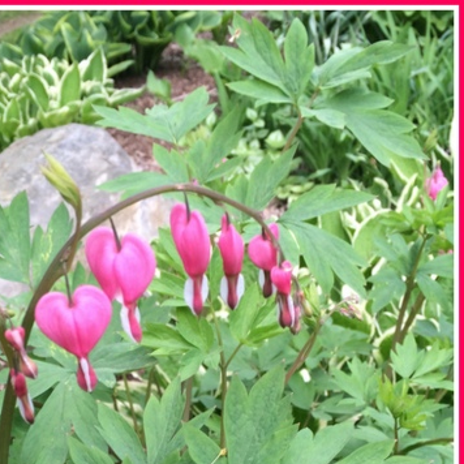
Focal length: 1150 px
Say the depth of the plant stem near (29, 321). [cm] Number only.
43.6
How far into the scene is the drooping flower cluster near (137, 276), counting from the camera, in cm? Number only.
43.0
